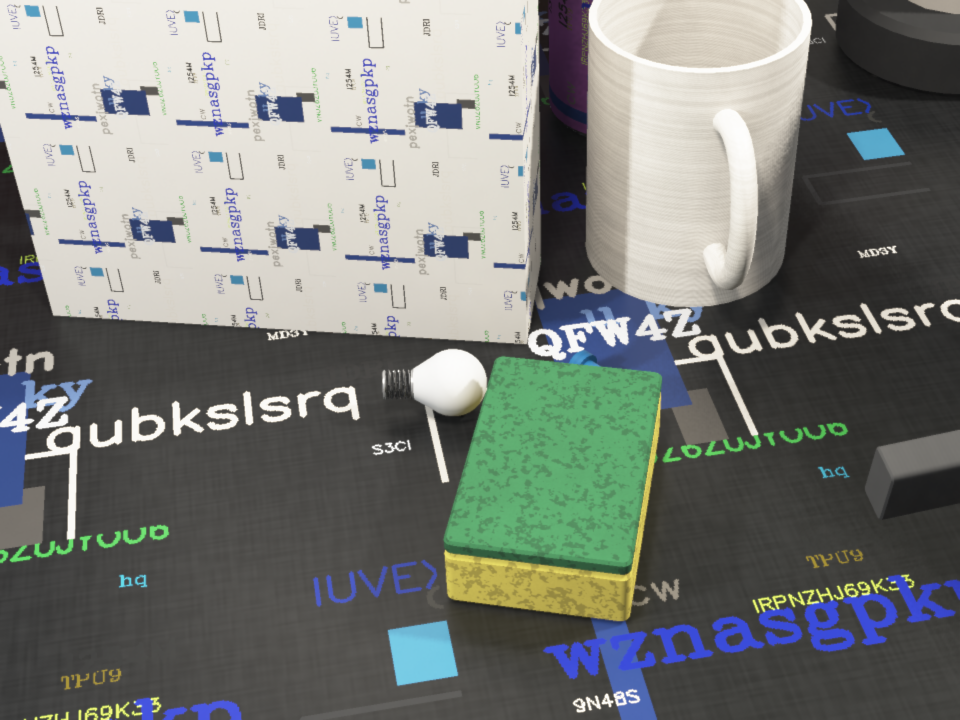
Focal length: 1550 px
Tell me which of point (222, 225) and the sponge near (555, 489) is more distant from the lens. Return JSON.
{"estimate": "point (222, 225)"}
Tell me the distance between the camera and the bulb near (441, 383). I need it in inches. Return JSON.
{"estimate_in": 23}
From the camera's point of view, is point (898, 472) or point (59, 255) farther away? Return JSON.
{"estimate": "point (59, 255)"}
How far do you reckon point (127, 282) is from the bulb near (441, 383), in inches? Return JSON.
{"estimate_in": 6}
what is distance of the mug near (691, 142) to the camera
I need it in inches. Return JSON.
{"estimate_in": 24}
